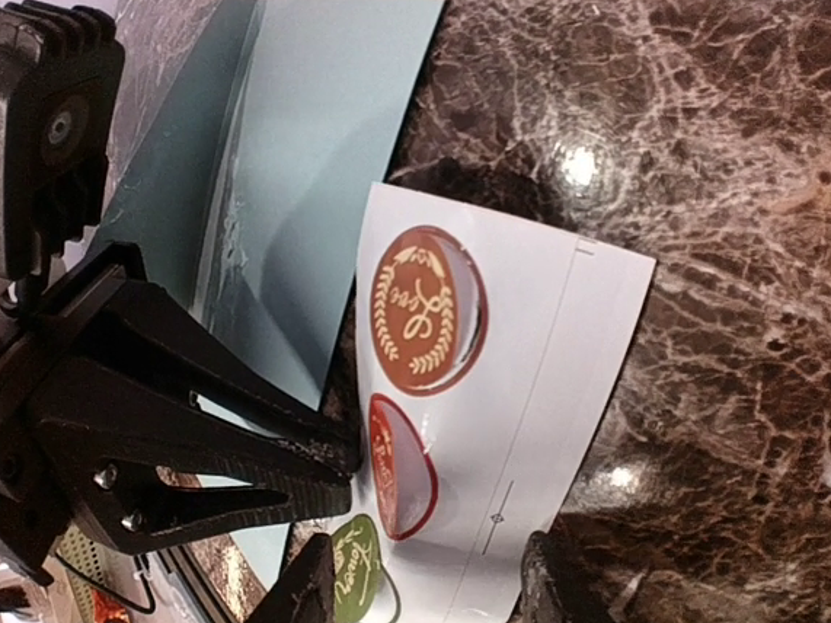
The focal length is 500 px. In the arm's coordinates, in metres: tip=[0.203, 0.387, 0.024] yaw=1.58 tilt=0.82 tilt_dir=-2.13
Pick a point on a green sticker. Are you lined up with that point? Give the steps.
Green sticker: at (358, 566)
Going straight down, the gripper lands at: (463, 536)
Gap right in the image: about -0.032 m
Gap up in the image: about -0.021 m
Image right, in the arm's axes = (cos(yaw), sin(yaw)) = (cos(1.58), sin(1.58)) = (-0.009, 1.000)
Image up, in the arm's axes = (-sin(yaw), cos(yaw)) = (-1.000, -0.009)
Move = gap right * image right + gap up * image up = -0.032 * (-0.009, 1.000) + (-0.021) * (-1.000, -0.009) = (0.021, -0.032) m
Goal = tip + move = (0.203, 0.387) + (0.021, -0.032) = (0.224, 0.355) m
Length of the move = sqrt(0.021^2 + (-0.032)^2) = 0.038 m
Lined up (within 0.02 m)? 0.038 >= 0.02, so no
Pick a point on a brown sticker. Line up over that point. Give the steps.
Brown sticker: at (427, 294)
Going straight down, the gripper lands at: (463, 536)
Gap right in the image: about -0.008 m
Gap up in the image: about 0.053 m
Image right, in the arm's axes = (cos(yaw), sin(yaw)) = (cos(1.58), sin(1.58)) = (-0.009, 1.000)
Image up, in the arm's axes = (-sin(yaw), cos(yaw)) = (-1.000, -0.009)
Move = gap right * image right + gap up * image up = -0.008 * (-0.009, 1.000) + 0.053 * (-1.000, -0.009) = (-0.053, -0.008) m
Goal = tip + move = (0.203, 0.387) + (-0.053, -0.008) = (0.150, 0.379) m
Length of the move = sqrt((-0.053)^2 + (-0.008)^2) = 0.054 m
Lined up before moving (within 0.02 m)? 0.054 >= 0.02, so no
